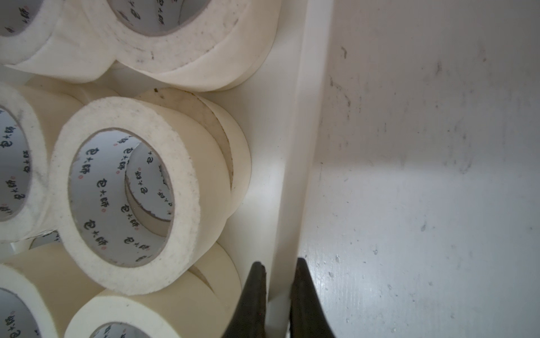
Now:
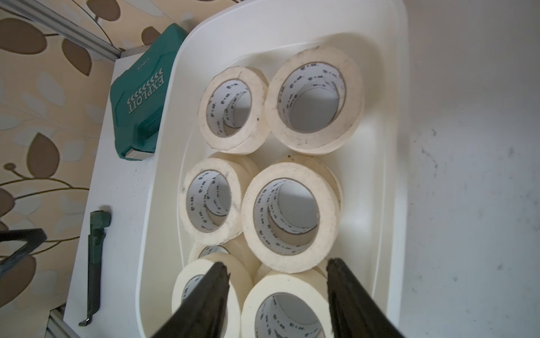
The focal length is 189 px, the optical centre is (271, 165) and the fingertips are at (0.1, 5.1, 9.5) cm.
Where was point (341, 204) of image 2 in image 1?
[234, 178]
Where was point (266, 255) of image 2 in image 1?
[92, 264]
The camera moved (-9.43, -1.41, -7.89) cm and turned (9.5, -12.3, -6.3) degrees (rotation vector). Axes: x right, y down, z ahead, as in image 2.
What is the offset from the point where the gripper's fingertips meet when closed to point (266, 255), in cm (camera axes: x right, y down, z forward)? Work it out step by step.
Same point in image 1: (92, 264)
Lens distortion: small
With the camera's turn undone = (92, 264) rotated by (-9.5, 12.3, 6.3) degrees = (136, 269)
Disparity in x = 136 - 266 = -130 px
Pixels from centre = 136 - 271 = -135 px
Depth = (focal length × move right - pixels from centre × move ahead) / disparity = (189 × (-9.43) - (-135) × (-7.89)) / (-130) = (-1782.27 - 1065.15) / (-130) = -2847.42 / (-130) = 21.9 cm
Right of the camera ≈ -0.6 cm
Down from the camera ≈ 9.6 cm
Offset = (right, down, depth) - fingertips = (-0.6, 9.6, 21.9) - (0.1, 5.1, 9.5) = (-0.7, 4.5, 12.4) cm
Would the fingertips close on that exact spot? no
